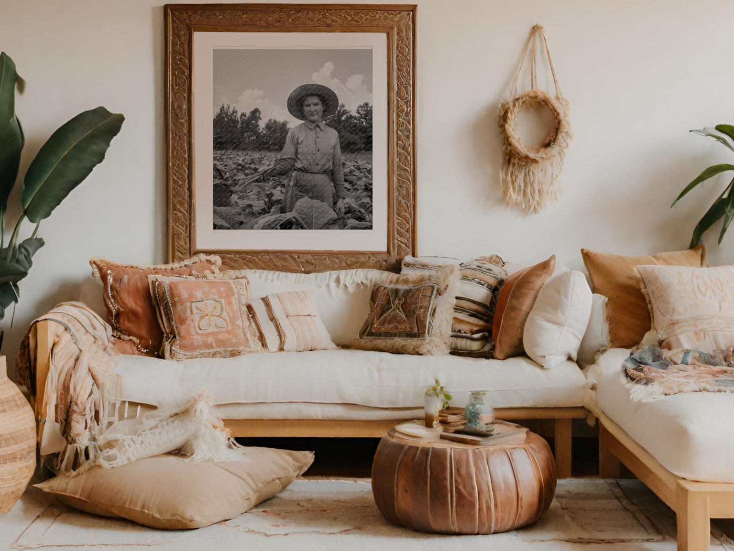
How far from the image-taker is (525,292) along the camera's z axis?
9.56 ft

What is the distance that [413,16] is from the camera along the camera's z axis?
346cm

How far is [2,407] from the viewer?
227 centimetres

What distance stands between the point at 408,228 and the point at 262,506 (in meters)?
1.69

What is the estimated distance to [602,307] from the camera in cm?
309

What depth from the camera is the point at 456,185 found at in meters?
3.53

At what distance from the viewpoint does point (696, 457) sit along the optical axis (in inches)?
72.3

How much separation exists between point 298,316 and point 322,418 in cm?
61

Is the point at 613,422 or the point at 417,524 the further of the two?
the point at 613,422

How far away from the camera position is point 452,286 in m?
3.09

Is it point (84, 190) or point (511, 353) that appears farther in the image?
point (84, 190)

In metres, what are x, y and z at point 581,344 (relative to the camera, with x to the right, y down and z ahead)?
(1.00, 0.32, 3.07)

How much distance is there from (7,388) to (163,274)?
978 millimetres

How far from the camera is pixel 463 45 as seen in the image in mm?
3492

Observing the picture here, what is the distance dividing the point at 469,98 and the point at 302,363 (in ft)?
5.61

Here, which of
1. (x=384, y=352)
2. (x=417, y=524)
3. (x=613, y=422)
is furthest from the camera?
(x=384, y=352)

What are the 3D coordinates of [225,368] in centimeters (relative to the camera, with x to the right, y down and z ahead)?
(-59, 38, 274)

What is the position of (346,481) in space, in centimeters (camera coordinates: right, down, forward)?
(-8, 82, 265)

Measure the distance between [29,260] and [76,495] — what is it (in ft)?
4.57

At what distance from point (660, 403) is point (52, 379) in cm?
217

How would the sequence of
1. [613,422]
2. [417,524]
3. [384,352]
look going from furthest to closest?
[384,352]
[613,422]
[417,524]

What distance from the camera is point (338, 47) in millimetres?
3482

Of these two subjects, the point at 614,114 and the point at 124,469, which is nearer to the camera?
the point at 124,469
